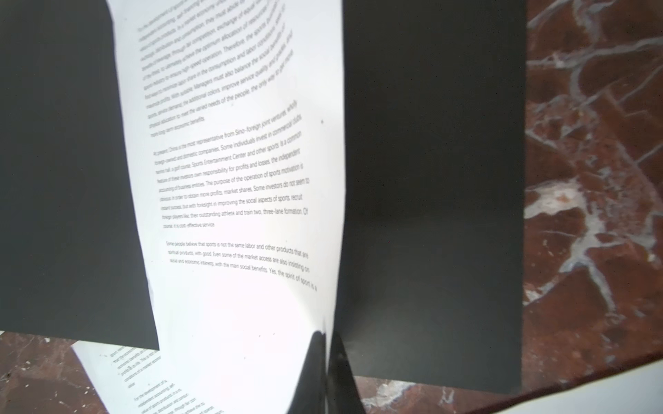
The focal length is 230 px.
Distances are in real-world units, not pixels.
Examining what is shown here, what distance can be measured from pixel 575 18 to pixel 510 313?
0.163 m

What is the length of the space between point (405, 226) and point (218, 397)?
20.3 centimetres

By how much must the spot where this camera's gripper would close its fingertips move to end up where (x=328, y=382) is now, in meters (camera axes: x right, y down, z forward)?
(0.003, -0.003, -0.027)

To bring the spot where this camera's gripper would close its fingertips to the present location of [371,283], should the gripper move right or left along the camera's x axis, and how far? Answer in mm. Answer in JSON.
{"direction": "right", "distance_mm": 35}

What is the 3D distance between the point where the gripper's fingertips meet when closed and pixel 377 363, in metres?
0.098

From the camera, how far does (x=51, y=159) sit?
0.710ft

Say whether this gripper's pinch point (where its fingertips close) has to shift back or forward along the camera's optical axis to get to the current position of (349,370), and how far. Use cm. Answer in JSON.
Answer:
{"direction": "back", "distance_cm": 2.3}

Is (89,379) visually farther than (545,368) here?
Yes

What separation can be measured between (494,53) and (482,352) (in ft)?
0.572

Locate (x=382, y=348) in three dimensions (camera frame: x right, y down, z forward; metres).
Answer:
(0.042, 0.092, 0.164)

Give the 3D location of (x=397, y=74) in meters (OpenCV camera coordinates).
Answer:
(0.048, -0.081, 0.150)

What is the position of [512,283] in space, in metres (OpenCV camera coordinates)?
(0.118, 0.044, 0.145)

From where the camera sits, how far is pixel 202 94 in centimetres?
17.4

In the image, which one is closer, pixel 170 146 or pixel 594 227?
pixel 594 227

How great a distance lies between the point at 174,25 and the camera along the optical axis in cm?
17.5

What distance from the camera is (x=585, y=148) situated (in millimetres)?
134

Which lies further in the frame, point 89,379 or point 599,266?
point 89,379

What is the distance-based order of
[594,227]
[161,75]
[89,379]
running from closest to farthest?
1. [594,227]
2. [161,75]
3. [89,379]

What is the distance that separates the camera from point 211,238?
0.182m

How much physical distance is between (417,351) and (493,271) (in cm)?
7.0

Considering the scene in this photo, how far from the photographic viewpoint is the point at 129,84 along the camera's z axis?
0.624 ft

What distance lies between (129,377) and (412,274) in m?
0.270

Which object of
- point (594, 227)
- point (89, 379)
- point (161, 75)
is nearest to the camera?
point (594, 227)

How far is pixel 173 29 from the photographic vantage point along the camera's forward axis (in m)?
0.176

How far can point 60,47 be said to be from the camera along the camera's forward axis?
20.5cm

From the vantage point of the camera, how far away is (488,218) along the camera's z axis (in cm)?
14.5

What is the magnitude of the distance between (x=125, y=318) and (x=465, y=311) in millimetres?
279
